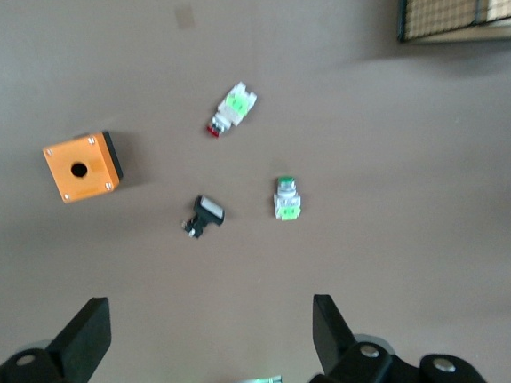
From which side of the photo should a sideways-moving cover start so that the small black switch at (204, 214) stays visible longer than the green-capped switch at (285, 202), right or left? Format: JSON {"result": "right"}
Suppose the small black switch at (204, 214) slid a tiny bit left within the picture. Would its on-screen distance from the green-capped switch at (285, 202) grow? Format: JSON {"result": "yes"}
